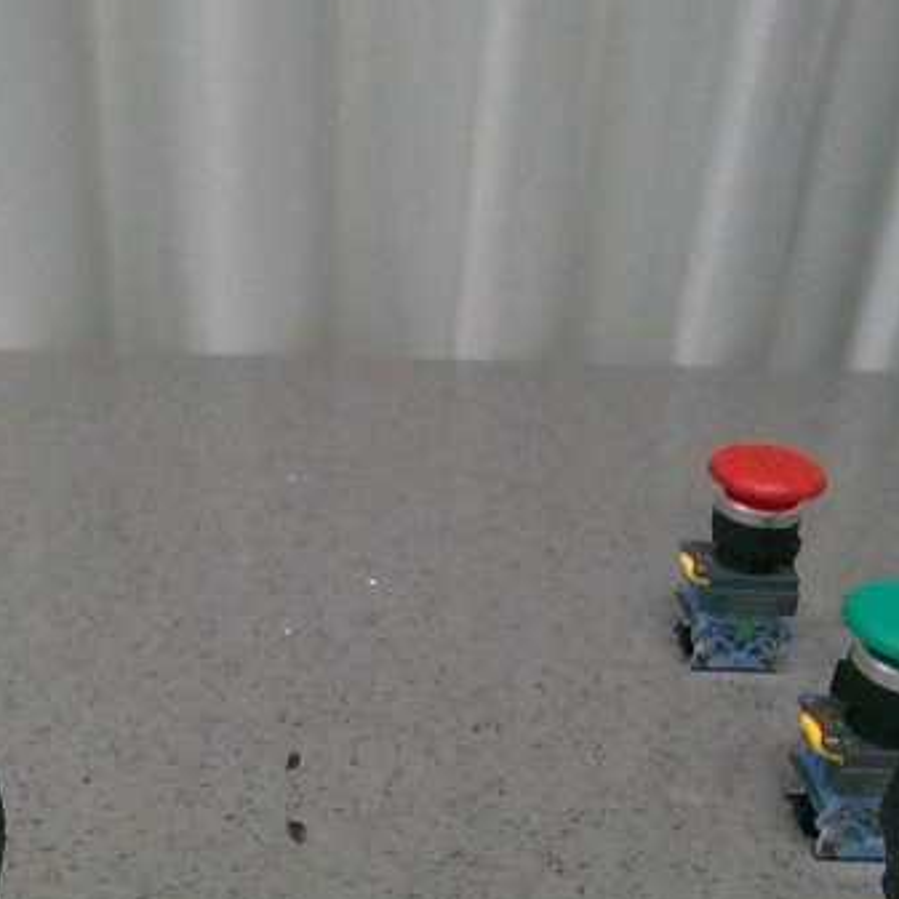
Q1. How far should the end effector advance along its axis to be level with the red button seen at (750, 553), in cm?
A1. The red button seen at (750, 553): 24.1 cm.

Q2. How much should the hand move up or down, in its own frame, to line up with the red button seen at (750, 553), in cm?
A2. Move 10.9 cm down.

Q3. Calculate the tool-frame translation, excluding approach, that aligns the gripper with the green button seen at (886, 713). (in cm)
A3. It's 13.9 cm right and 10.3 cm down.

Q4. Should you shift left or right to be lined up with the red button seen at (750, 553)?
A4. I'm going with right.

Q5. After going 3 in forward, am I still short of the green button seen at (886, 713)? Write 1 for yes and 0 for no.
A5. 1

